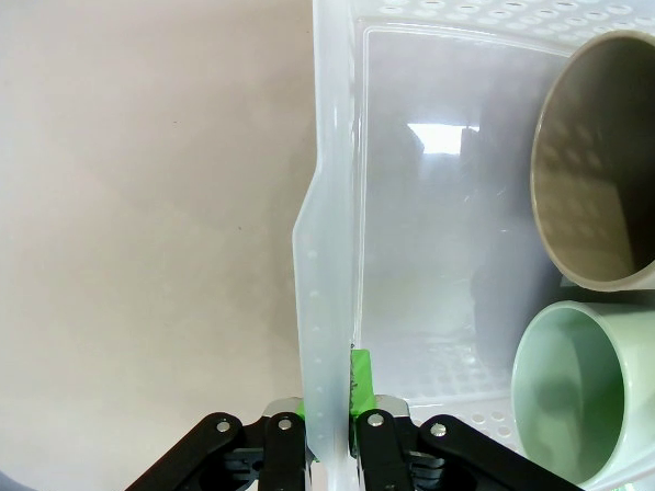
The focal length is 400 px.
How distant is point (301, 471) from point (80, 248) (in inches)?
6.88

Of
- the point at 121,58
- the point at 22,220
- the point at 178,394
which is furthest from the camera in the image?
the point at 178,394

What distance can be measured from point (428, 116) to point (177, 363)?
0.19 m

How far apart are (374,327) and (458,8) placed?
15.9 cm

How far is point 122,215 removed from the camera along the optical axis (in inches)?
7.15

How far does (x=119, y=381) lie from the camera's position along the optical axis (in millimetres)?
225

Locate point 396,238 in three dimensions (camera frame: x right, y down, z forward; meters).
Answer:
(0.033, -0.003, 0.188)

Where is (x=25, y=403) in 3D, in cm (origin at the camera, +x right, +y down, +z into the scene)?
(-25.2, 12.9, 24.3)

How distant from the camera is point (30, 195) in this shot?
0.582 feet

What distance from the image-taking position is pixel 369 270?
196mm

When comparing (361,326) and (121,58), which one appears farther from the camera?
(361,326)

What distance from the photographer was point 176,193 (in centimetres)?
17.7

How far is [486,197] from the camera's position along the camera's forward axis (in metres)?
0.18

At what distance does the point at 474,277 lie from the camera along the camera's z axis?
196 millimetres

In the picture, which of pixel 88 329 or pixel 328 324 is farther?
pixel 88 329

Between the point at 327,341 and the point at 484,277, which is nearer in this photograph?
the point at 327,341

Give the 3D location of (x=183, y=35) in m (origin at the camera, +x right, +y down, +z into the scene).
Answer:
(-0.063, -0.093, 0.151)

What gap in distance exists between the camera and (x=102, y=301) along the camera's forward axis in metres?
0.20

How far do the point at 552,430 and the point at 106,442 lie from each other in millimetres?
311

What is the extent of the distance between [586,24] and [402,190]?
12.2 centimetres

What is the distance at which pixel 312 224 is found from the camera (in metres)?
0.09

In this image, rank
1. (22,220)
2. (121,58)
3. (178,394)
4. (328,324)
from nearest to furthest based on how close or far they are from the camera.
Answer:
(328,324), (121,58), (22,220), (178,394)

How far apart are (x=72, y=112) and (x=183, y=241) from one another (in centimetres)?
8.9
